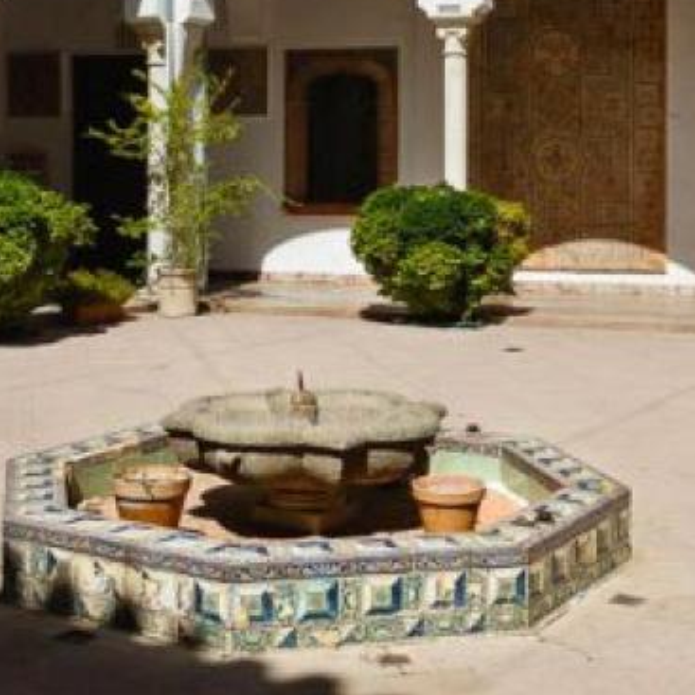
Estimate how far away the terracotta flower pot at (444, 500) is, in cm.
555.9
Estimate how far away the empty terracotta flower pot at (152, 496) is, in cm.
557.0
